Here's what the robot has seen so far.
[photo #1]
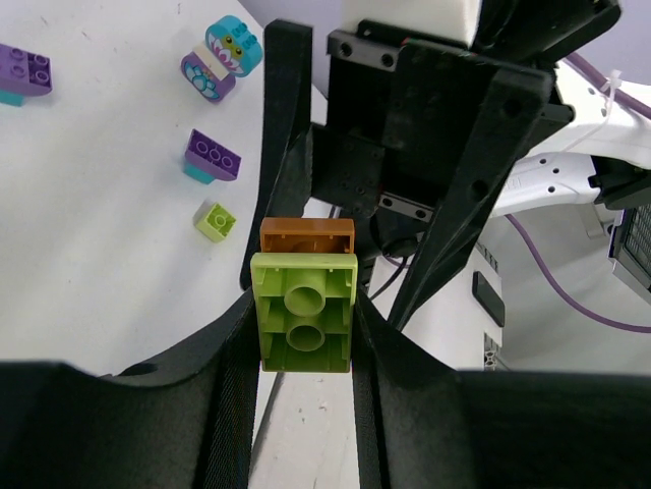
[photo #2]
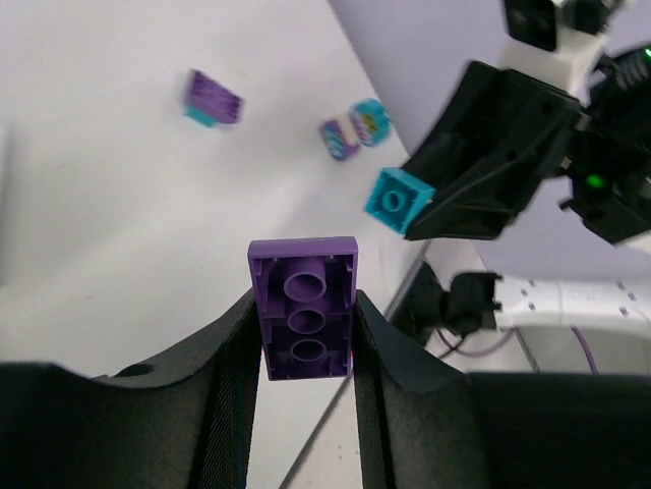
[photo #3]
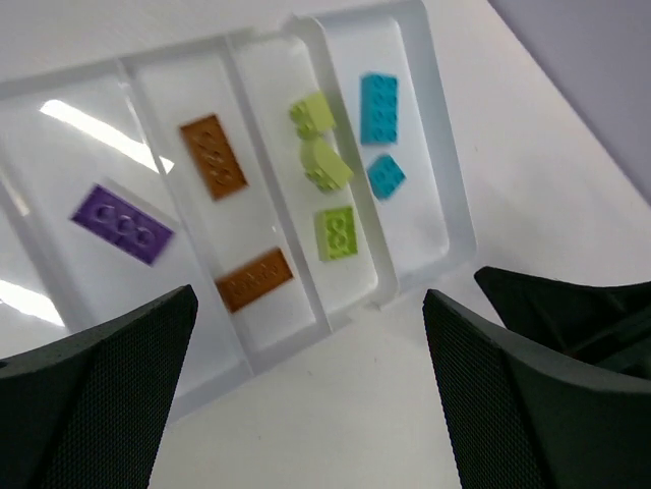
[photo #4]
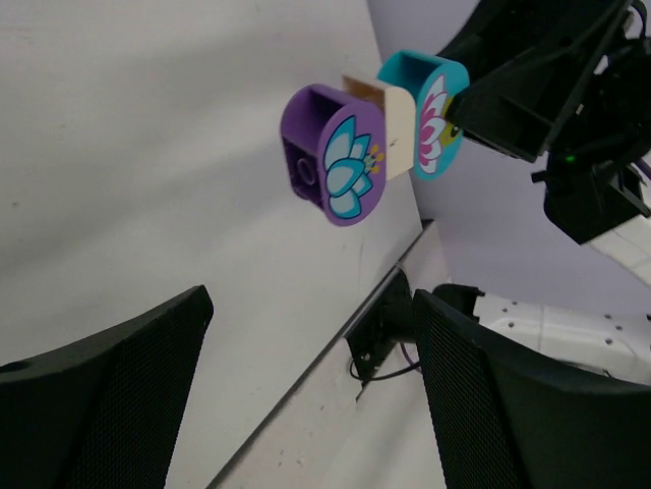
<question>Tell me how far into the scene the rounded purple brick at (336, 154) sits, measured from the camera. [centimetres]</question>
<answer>16.7 centimetres</answer>
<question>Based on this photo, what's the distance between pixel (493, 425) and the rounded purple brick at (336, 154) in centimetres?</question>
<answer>11.9 centimetres</answer>
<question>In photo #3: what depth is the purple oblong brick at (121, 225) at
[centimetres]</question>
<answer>29.0 centimetres</answer>
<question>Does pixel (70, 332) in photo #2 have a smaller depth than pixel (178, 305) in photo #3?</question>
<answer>no</answer>
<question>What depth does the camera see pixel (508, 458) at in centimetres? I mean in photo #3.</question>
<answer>8.1 centimetres</answer>
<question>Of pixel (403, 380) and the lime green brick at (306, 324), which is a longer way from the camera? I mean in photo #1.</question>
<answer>the lime green brick at (306, 324)</answer>
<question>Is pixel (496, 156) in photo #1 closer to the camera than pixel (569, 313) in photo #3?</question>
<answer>yes</answer>
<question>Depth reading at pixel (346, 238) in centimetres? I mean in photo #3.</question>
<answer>37.2 centimetres</answer>
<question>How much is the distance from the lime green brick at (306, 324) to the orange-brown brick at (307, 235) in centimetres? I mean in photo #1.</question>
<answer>2.8 centimetres</answer>
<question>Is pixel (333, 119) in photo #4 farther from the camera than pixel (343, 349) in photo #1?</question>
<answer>yes</answer>
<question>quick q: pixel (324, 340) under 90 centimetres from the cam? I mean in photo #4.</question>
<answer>yes</answer>
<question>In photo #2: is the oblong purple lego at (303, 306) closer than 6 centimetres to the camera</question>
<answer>no</answer>
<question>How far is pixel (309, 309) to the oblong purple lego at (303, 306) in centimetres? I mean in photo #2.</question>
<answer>0.2 centimetres</answer>
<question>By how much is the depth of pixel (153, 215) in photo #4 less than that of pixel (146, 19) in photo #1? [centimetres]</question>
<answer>14.6 centimetres</answer>
